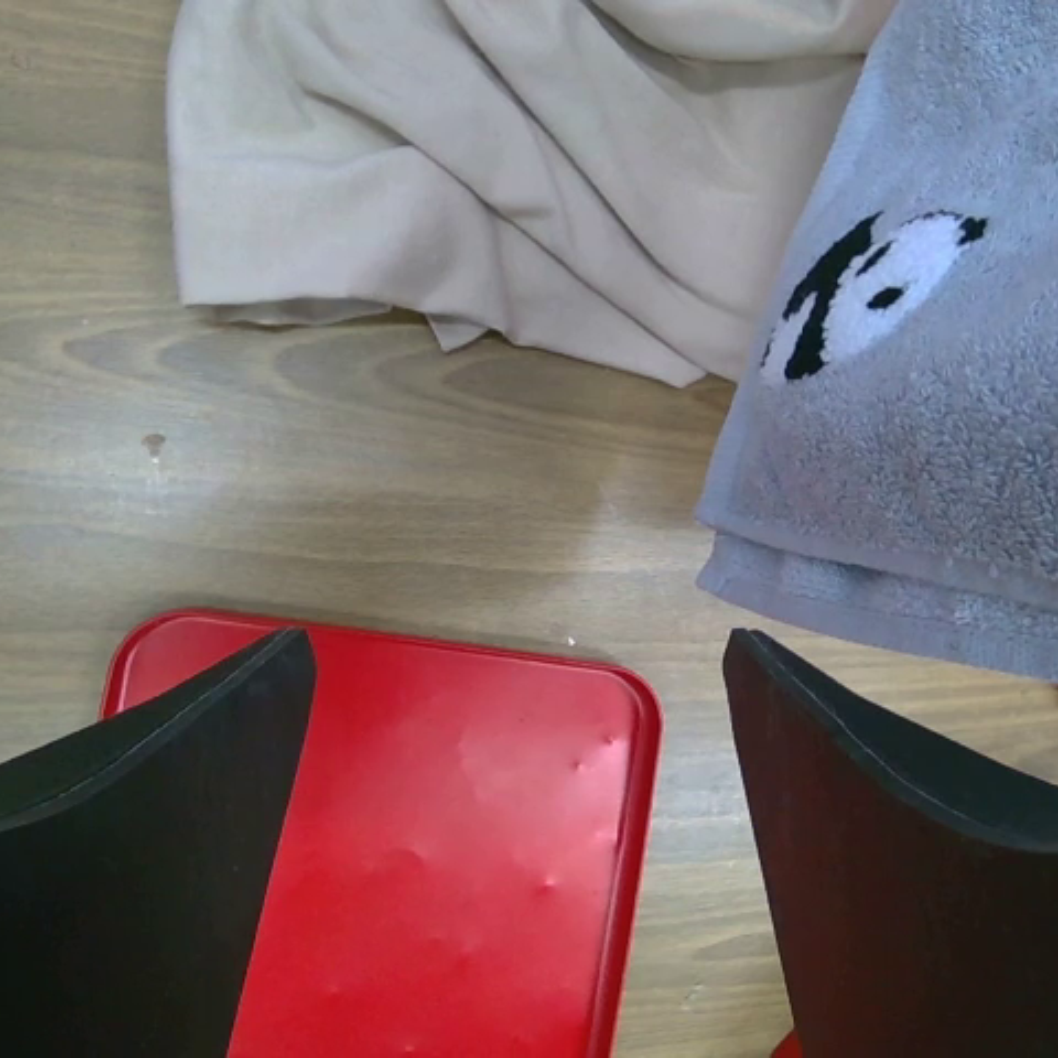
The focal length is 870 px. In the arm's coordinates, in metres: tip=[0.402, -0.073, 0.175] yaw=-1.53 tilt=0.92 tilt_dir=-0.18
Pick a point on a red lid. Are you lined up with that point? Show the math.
Red lid: at (455, 882)
Spot straight below the gripper: (407, 601)
Gap right in the image ≈ 0.016 m
Gap up in the image ≈ -0.100 m
Image right, in the arm's axes = (cos(yaw), sin(yaw)) = (cos(-1.53), sin(-1.53)) = (0.041, -0.999)
Image up, in the arm's axes = (-sin(yaw), cos(yaw)) = (0.999, 0.041)
Move = gap right × image right + gap up × image up = 0.016 × (0.041, -0.999) + (-0.100) × (0.999, 0.041) = (-0.099, -0.020) m
Goal = tip + move = (0.402, -0.073) + (-0.099, -0.020) = (0.303, -0.093) m
Length of the move = √((-0.099)² + (-0.020)²) = 0.101 m
Lined up (within 0.02 m)? 0.101 ≥ 0.02, so no
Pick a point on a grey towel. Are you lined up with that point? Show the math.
Grey towel: at (984, 457)
Spot straight below the gripper: (407, 601)
Gap right in the image ≈ 0.061 m
Gap up in the image ≈ 0.031 m
Image right, in the arm's axes = (cos(yaw), sin(yaw)) = (cos(-1.53), sin(-1.53)) = (0.041, -0.999)
Image up, in the arm's axes = (-sin(yaw), cos(yaw)) = (0.999, 0.041)
Move = gap right × image right + gap up × image up = 0.061 × (0.041, -0.999) + 0.031 × (0.999, 0.041) = (0.033, -0.060) m
Goal = tip + move = (0.402, -0.073) + (0.033, -0.060) = (0.435, -0.133) m
Length of the move = √(0.033² + (-0.060)²) = 0.068 m
Lined up (within 0.02 m)? 0.068 ≥ 0.02, so no
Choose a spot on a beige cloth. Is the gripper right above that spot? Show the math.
Beige cloth: at (574, 177)
Spot straight below the gripper: (407, 601)
Gap right in the image ≈ 0.051 m
Gap up in the image ≈ 0.142 m
Image right, in the arm's axes = (cos(yaw), sin(yaw)) = (cos(-1.53), sin(-1.53)) = (0.041, -0.999)
Image up, in the arm's axes = (-sin(yaw), cos(yaw)) = (0.999, 0.041)
Move = gap right × image right + gap up × image up = 0.051 × (0.041, -0.999) + 0.142 × (0.999, 0.041) = (0.144, -0.045) m
Goal = tip + move = (0.402, -0.073) + (0.144, -0.045) = (0.546, -0.118) m
Length of the move = √(0.144² + (-0.045)²) = 0.151 m
Lined up (within 0.02 m)? 0.151 ≥ 0.02, so no
